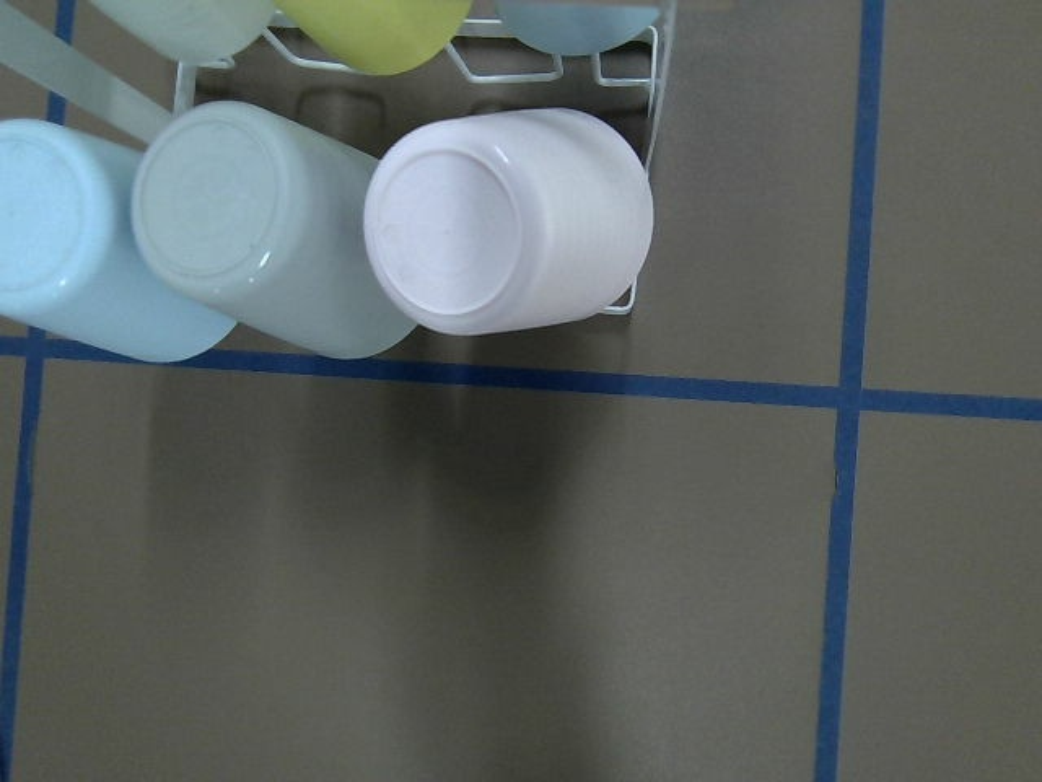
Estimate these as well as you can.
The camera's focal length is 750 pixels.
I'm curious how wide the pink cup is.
0.059 m
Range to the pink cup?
0.196 m
